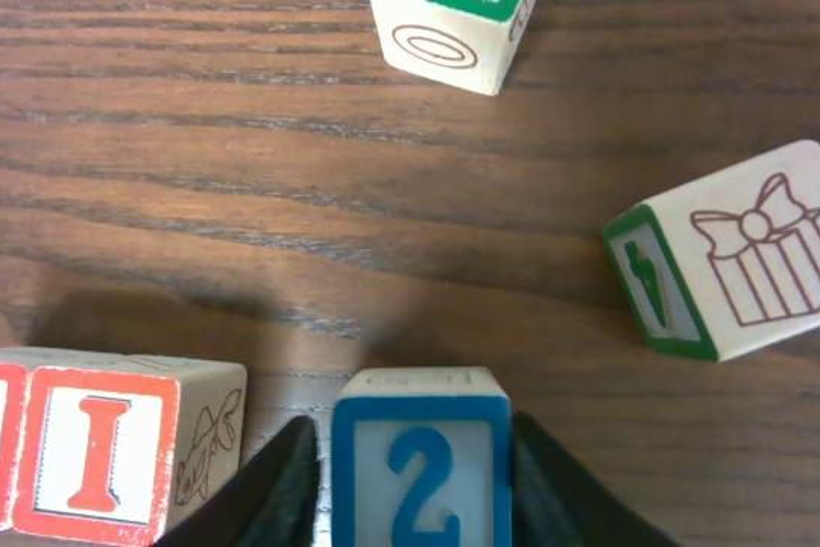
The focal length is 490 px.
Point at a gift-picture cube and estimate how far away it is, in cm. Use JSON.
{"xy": [747, 259], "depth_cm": 8.1}
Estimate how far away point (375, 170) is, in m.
0.120
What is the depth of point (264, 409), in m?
0.116
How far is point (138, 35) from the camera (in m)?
0.130
